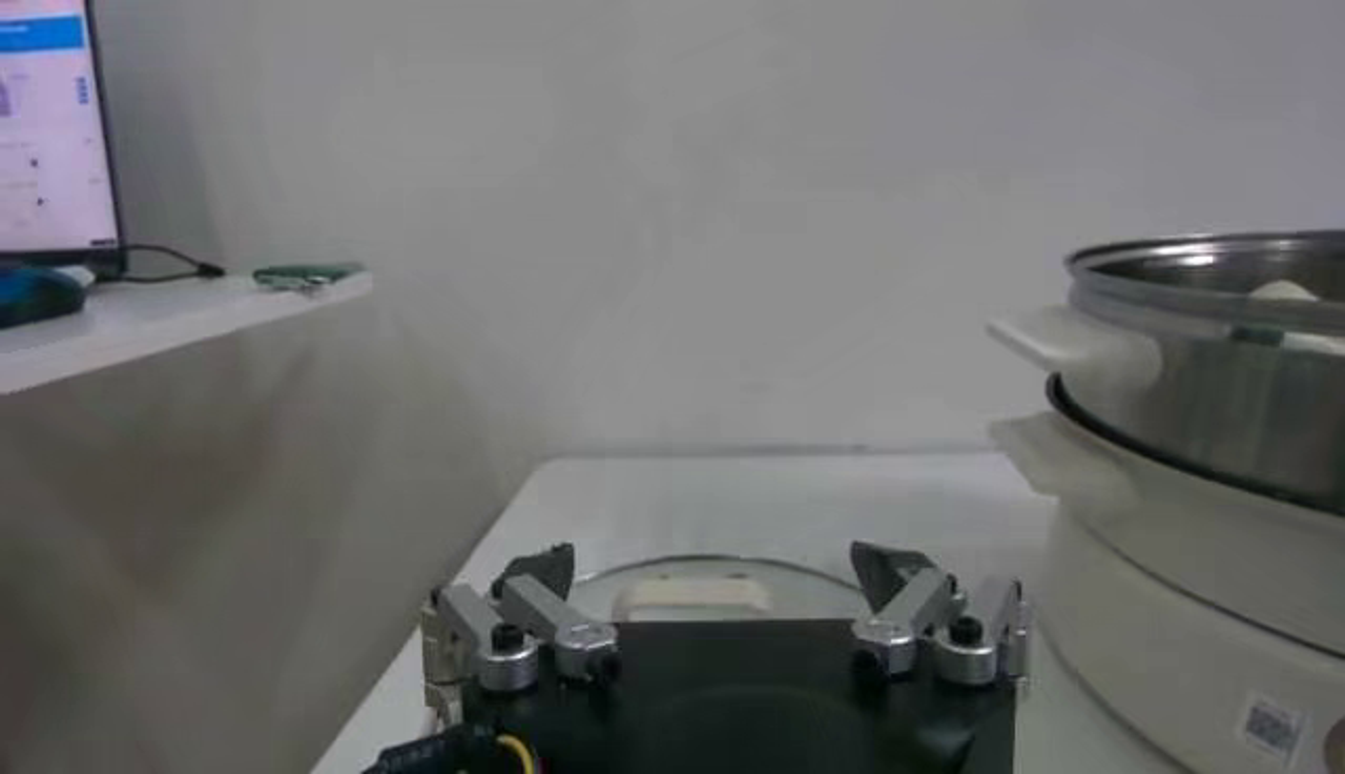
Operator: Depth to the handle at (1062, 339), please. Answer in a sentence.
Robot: It's about 314 mm away.
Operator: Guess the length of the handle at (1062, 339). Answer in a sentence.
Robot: It's 79 mm long.
